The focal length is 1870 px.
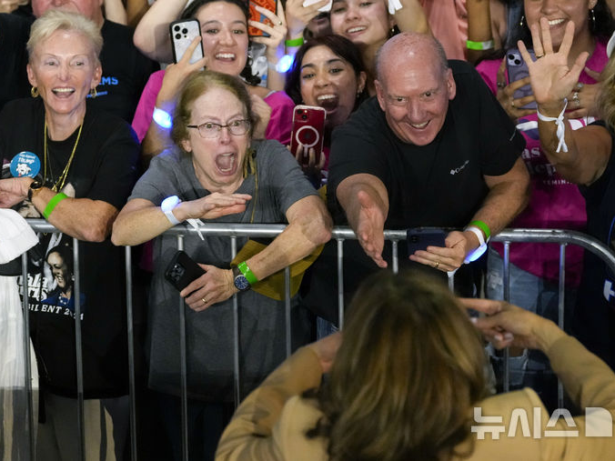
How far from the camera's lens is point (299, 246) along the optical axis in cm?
712

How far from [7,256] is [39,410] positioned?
775mm

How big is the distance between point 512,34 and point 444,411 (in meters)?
4.96

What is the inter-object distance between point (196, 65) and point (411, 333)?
180 inches

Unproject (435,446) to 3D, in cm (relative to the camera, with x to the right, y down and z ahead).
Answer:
(29, 49, 425)

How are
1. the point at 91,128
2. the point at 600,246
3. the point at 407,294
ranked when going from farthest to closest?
the point at 91,128 > the point at 600,246 > the point at 407,294

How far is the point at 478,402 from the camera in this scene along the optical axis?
171 inches

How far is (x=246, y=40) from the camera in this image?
9.16 m

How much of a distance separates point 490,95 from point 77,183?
1.78 metres

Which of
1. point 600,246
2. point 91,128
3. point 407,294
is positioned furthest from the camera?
point 91,128

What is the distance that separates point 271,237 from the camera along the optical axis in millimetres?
7390

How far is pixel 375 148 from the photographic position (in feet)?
24.4

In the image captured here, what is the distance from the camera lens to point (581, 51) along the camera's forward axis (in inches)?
339

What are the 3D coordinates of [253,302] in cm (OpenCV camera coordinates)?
(-22, 29, 747)

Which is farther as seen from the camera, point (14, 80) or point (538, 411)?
point (14, 80)

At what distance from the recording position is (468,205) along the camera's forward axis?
7.67 metres

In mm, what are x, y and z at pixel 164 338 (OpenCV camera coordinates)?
(-579, 438, 7545)

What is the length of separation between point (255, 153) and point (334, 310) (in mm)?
731

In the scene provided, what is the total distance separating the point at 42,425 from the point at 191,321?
45.5 inches

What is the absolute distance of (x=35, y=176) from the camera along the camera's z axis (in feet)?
26.2

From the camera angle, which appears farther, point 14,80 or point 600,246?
point 14,80

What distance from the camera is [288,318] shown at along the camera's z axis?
7.27 metres
